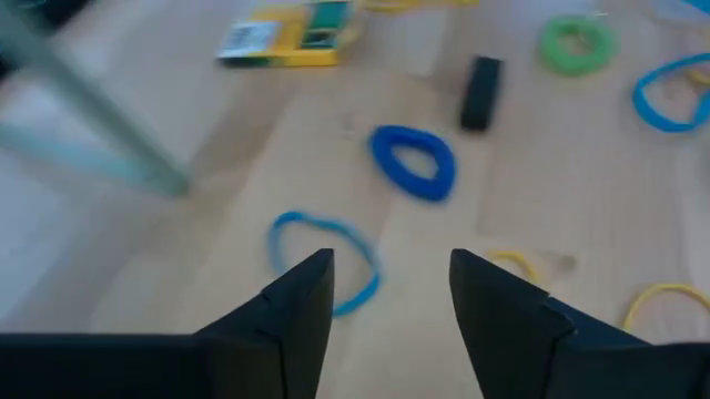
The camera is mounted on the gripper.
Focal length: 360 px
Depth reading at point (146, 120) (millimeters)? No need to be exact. 271 mm
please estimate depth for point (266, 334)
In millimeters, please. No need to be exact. 58 mm
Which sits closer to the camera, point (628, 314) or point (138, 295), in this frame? point (628, 314)
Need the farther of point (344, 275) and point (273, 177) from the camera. point (273, 177)
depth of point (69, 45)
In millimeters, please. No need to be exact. 346 mm
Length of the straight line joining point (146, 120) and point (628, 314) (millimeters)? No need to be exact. 321 mm
